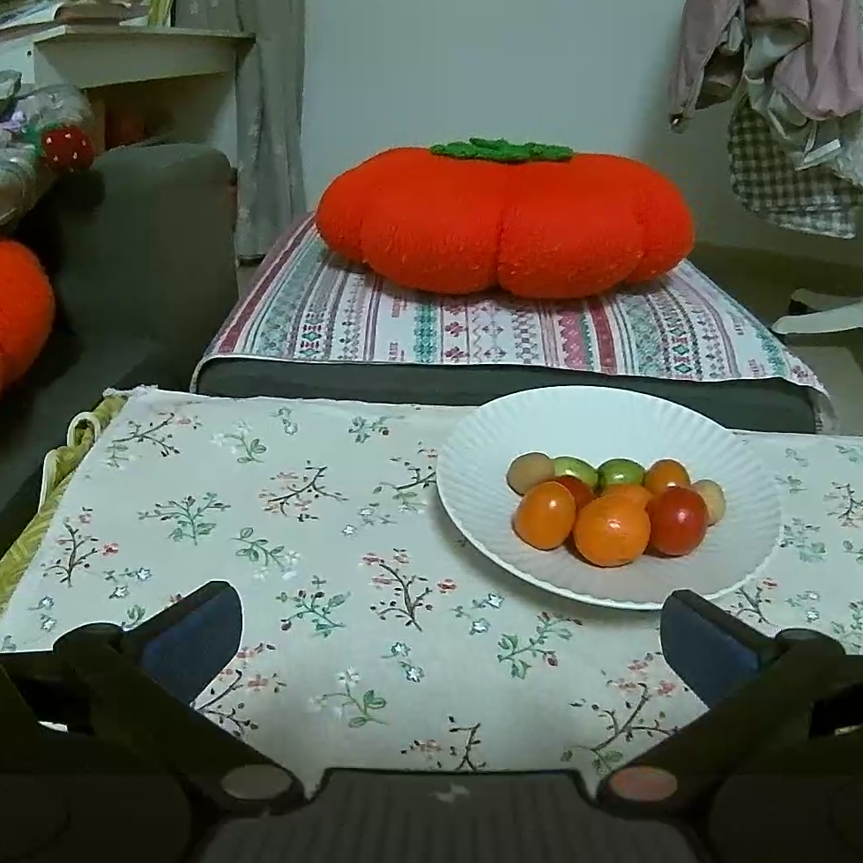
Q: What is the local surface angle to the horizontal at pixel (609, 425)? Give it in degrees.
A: 31 deg
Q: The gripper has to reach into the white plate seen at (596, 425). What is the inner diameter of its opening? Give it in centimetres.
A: 20 centimetres
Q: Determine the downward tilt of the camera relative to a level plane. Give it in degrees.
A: 34 deg
